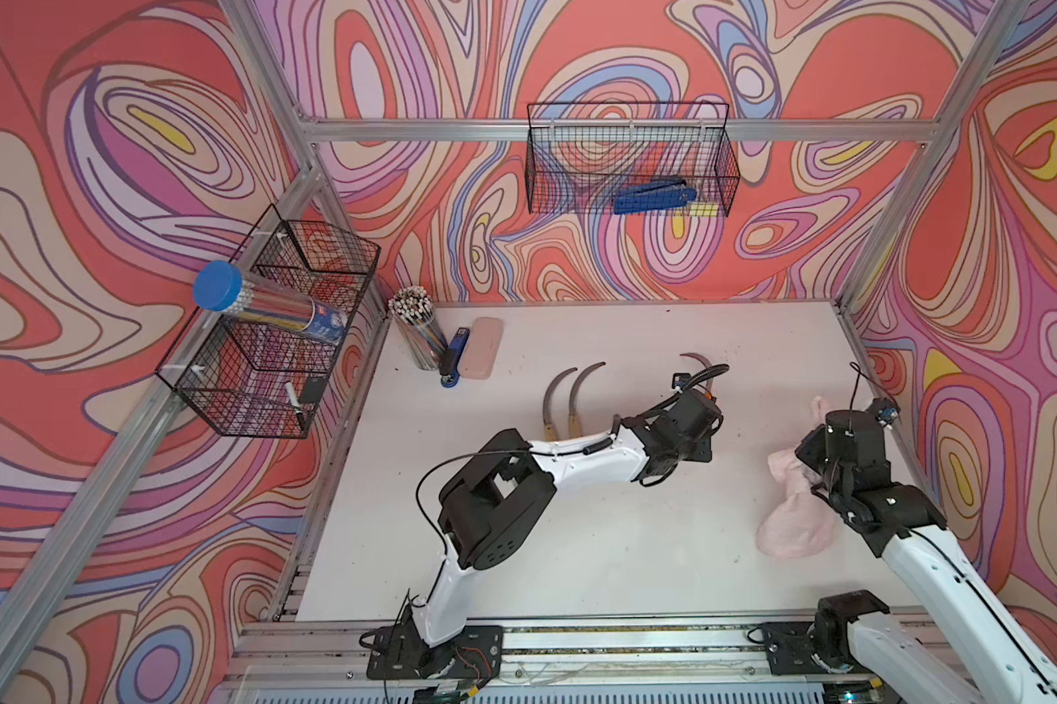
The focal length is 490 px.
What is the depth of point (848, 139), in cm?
95.7
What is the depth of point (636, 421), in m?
0.688
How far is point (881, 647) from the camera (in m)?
0.590
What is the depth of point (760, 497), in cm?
90.3
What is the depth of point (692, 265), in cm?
119.1
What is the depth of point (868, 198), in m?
1.050
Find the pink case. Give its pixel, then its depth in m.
(479, 359), 1.087 m
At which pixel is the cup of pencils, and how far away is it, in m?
(412, 308), 0.966 m
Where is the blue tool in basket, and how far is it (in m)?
(677, 192), 0.875 m
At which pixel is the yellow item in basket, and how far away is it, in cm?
(698, 209), 86.0 cm
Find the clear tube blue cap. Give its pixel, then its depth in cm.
(219, 284), 63.5 cm
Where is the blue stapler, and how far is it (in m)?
(449, 357), 1.075 m
